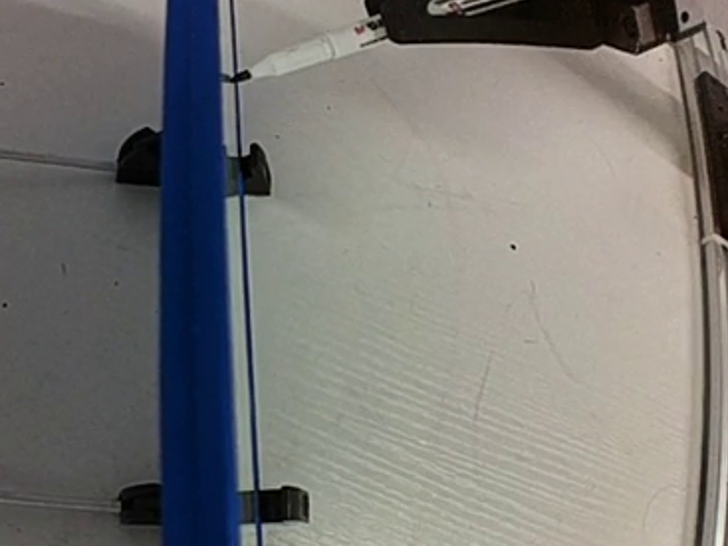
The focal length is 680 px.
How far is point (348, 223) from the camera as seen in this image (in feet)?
1.128

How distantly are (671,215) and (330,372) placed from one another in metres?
0.312

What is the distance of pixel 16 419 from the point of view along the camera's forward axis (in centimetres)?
23.5

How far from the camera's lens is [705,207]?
49.3 centimetres

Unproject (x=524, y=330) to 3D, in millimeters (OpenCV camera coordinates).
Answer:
(87, 30, 360)

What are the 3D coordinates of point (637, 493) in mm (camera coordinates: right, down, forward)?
(157, 118, 345)

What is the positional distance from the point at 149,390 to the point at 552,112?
34.1 cm

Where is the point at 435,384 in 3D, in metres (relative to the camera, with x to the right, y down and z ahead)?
(0.035, 0.053, 0.321)

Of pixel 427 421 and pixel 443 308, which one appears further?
pixel 443 308

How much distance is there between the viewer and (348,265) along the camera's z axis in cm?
33.1

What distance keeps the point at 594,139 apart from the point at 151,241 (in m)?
0.328

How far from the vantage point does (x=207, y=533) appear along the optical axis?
4.6cm

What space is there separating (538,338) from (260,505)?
7.23 inches

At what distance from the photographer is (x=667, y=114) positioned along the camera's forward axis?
21.28 inches

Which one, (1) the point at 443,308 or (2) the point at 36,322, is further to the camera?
(1) the point at 443,308

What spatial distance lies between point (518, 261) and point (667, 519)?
0.172 metres

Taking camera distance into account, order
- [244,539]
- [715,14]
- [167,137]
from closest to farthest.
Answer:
1. [167,137]
2. [244,539]
3. [715,14]

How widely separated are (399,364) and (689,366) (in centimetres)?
21.8

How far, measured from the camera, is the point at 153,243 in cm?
29.5

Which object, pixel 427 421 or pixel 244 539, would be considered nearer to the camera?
pixel 244 539

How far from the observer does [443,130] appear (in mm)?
406

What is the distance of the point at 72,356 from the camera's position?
25.6cm

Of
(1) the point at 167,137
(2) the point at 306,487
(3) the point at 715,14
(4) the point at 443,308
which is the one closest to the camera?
(1) the point at 167,137
